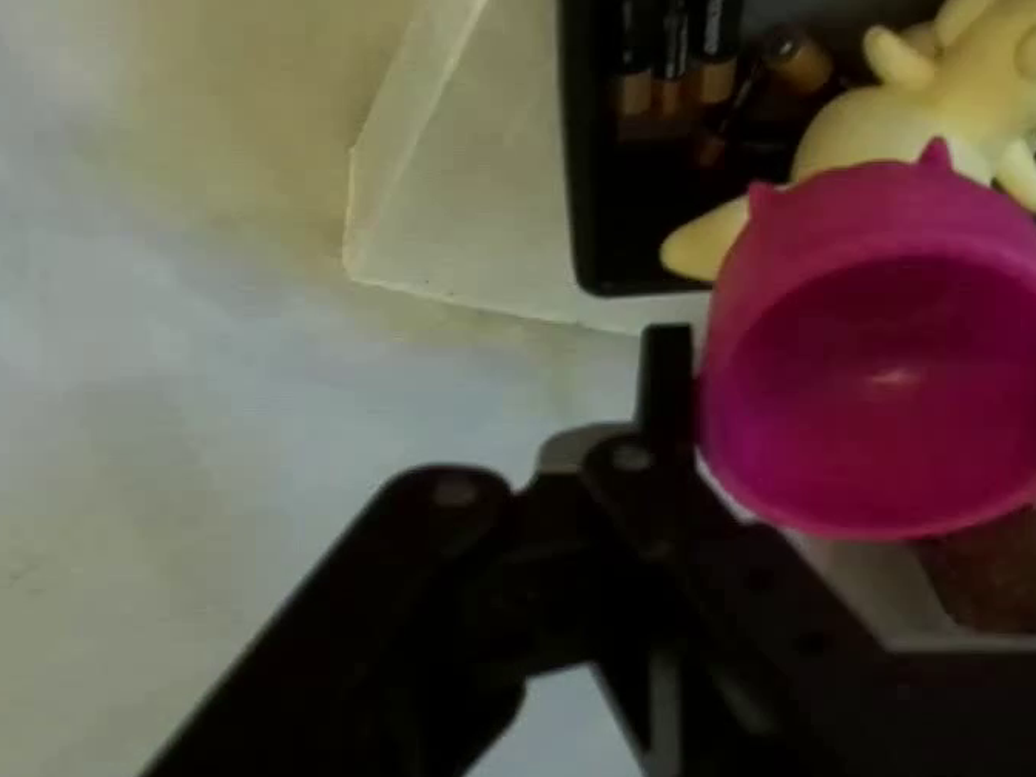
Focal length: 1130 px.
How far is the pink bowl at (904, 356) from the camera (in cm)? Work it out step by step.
Real span: about 5.5 cm
Opposite edges: (847, 169), (935, 533)
Span in pixels = sqrt((935 - 847)^2 + (533 - 169)^2) = 374 px
Distance = focal length * real span / span in pixels = 1130 * 5.5 / 374 = 16.6 cm
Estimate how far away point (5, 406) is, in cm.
30.8
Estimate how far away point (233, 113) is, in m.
0.404
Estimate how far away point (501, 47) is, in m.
0.307
